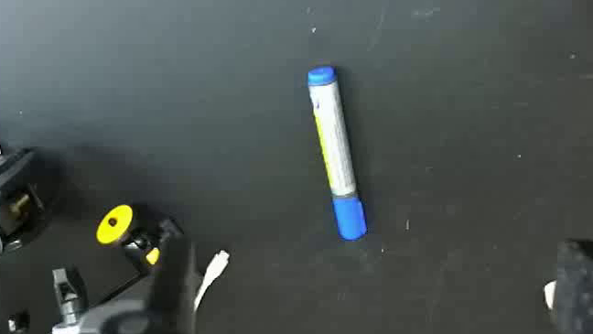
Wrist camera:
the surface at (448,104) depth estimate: 452 millimeters
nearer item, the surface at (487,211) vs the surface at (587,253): The surface at (587,253)
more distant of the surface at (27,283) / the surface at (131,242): The surface at (27,283)
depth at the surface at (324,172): 492 millimeters
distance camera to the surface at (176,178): 514 millimeters
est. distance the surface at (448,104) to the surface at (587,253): 310 millimeters
